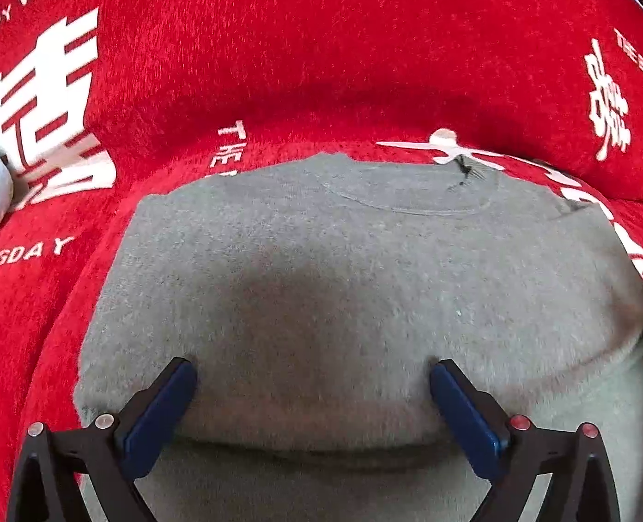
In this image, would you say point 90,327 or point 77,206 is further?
point 77,206

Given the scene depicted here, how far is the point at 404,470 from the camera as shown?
0.086 metres

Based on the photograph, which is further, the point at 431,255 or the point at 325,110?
the point at 325,110

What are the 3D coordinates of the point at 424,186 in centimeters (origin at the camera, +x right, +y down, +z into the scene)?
(8.4, -6.1, 21.5)

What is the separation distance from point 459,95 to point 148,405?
353 mm

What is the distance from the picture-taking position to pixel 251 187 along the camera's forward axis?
0.204m

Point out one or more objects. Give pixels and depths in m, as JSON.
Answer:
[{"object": "grey sweater", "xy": [355, 279], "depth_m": 0.149}, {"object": "red blanket", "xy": [310, 57], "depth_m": 0.223}]

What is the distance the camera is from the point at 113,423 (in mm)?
58

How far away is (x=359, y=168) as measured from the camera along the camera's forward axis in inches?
9.01

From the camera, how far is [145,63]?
20.9cm

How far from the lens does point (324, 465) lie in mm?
87

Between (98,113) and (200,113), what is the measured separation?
13.9cm

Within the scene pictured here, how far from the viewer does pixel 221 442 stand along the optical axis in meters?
0.090

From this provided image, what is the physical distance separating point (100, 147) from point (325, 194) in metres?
0.323

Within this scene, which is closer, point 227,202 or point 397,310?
point 397,310

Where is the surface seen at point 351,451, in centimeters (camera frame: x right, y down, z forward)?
(1.2, 7.3, 9.1)

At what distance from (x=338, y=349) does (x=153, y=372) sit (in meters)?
0.084

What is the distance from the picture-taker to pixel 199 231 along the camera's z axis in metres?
0.171
